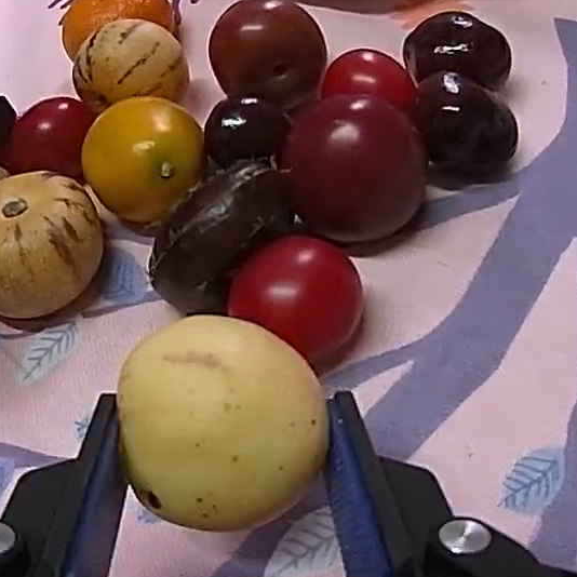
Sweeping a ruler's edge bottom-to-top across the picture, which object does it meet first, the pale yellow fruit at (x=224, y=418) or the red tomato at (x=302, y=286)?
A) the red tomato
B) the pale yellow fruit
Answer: B
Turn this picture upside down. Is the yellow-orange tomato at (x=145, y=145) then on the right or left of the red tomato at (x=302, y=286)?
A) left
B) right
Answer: B
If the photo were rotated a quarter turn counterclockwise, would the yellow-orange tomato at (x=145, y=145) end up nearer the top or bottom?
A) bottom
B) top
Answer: A
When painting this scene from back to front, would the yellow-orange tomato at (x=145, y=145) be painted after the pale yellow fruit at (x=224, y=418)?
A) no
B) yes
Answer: A
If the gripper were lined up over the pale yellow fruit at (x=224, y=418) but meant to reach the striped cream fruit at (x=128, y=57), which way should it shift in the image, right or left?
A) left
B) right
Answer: A
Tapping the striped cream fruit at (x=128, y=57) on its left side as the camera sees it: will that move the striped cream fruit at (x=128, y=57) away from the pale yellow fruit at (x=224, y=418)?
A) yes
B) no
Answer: B
